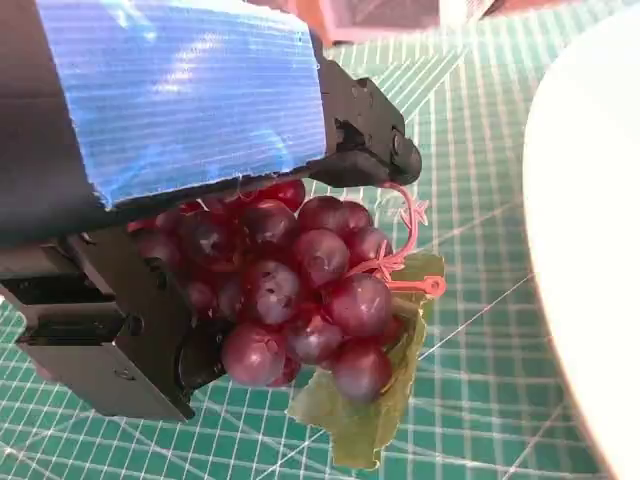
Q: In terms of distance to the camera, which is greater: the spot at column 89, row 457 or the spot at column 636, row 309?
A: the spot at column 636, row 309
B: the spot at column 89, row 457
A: B
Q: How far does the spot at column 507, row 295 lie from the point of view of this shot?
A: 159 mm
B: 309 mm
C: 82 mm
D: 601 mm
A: A
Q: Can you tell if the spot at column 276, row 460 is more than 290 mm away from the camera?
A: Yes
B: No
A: B
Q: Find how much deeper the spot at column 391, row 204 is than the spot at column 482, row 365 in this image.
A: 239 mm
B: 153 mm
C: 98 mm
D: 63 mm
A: D
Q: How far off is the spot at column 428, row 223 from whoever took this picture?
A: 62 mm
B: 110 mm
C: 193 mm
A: C
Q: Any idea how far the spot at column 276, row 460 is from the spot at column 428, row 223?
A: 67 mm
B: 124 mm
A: B
